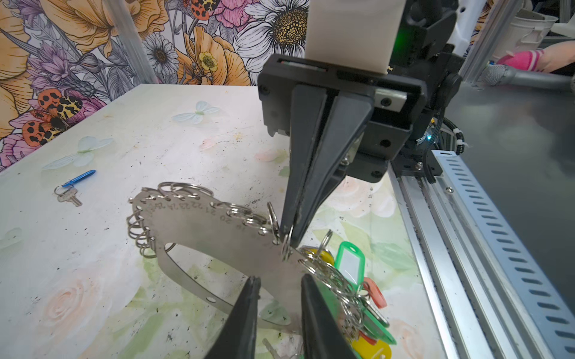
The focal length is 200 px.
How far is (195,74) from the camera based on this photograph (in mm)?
706

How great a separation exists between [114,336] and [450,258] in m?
0.370

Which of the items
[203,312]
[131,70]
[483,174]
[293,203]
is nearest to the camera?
[293,203]

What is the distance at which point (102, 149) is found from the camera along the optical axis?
1.379ft

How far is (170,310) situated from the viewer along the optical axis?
210 mm

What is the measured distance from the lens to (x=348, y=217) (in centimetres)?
28.0

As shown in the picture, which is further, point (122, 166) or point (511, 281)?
point (122, 166)

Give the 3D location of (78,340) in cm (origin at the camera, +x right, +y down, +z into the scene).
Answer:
(-19.7, 15.3, 19.6)

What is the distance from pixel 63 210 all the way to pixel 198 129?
0.832ft

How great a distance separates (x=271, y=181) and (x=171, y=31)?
2.007 feet

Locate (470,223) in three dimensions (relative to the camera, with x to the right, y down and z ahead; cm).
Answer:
(25.1, 6.3, 26.6)

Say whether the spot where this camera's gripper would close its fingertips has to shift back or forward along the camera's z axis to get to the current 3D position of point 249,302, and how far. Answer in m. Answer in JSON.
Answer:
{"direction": "back", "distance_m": 0.020}

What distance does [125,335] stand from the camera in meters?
0.197

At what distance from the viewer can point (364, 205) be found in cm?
29.4

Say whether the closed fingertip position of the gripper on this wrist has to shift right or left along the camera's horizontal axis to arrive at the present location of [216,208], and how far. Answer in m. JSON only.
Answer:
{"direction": "left", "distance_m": 0.032}

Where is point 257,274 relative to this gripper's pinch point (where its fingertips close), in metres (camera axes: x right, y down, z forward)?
(-0.013, 0.007, 0.028)

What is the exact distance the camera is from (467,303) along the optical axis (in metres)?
0.206

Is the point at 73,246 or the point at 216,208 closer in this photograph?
the point at 216,208

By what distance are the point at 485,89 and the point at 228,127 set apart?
66.3 centimetres

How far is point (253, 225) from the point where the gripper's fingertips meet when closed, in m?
0.030

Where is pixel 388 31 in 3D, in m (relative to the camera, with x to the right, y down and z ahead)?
(0.052, -0.064, 0.097)

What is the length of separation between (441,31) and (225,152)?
0.343 m

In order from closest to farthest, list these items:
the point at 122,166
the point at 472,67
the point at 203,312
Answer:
the point at 203,312, the point at 122,166, the point at 472,67

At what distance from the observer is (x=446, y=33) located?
203 mm

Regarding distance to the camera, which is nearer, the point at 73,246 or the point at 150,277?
the point at 150,277

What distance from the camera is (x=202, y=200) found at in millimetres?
101

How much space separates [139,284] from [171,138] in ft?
0.954
